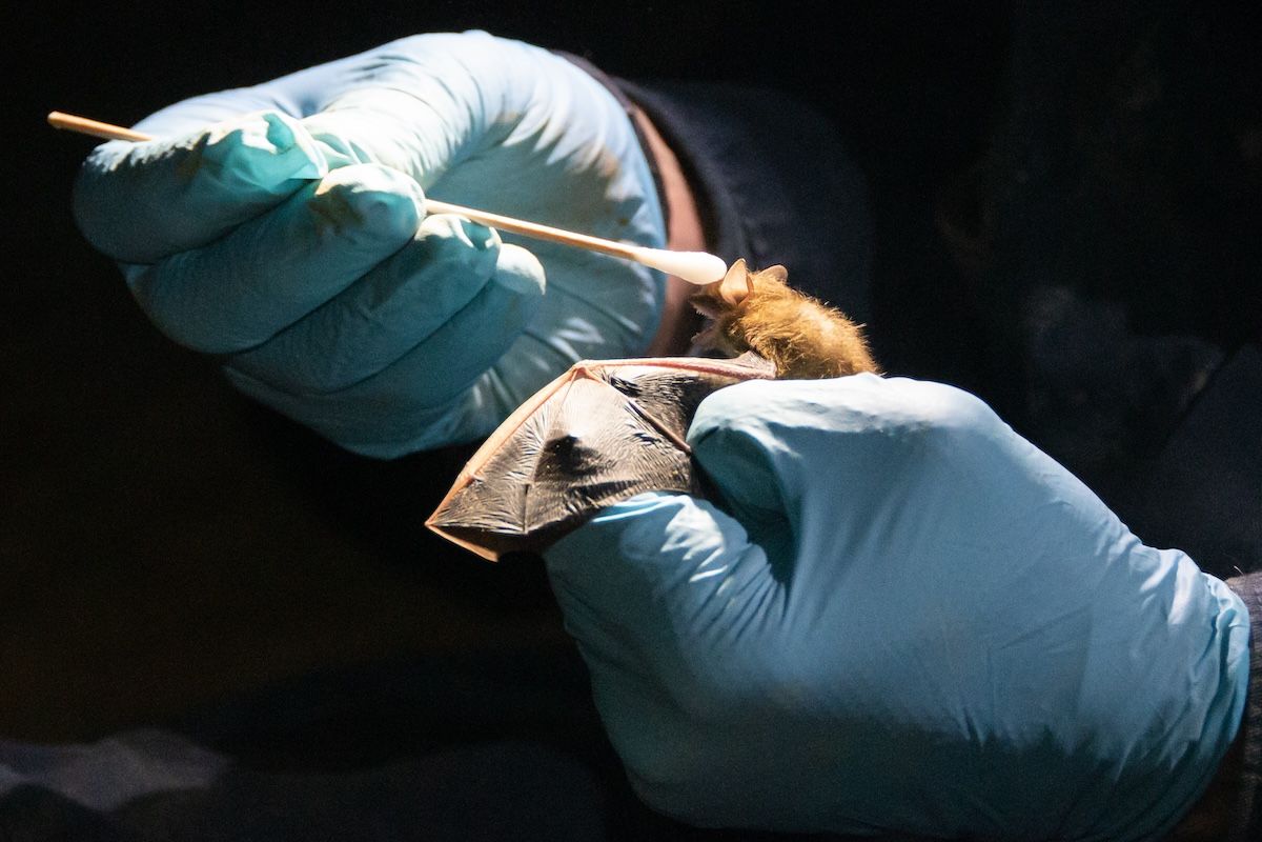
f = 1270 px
**Question:** What's the overall length of the wooden swab stick? No need to be exact.
**Answer:** My estimate is 15 cm.

**Question:** how far away is the tricolored bat seen at x=633, y=416 from the camera in this shot
No need to be exact.
**Answer:** 25 cm, roughly.

